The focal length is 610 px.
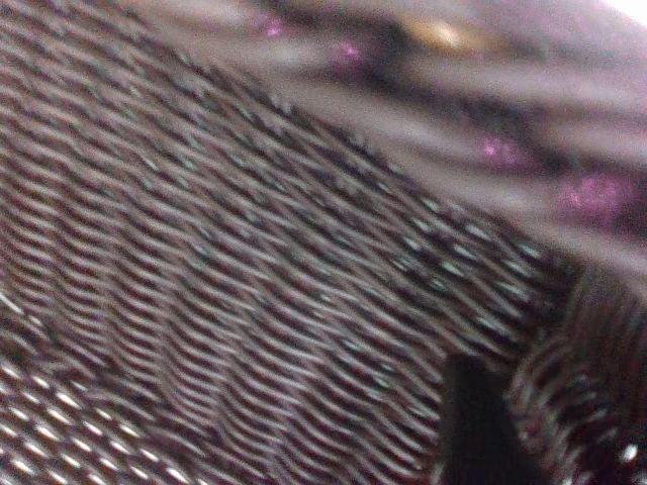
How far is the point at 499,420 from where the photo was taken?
9.9cm

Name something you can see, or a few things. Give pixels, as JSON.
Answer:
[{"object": "woven wall", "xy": [254, 254]}]

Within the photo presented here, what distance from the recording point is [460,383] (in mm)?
111

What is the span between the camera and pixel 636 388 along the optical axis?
12.2cm

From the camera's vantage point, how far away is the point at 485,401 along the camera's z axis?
0.10 meters
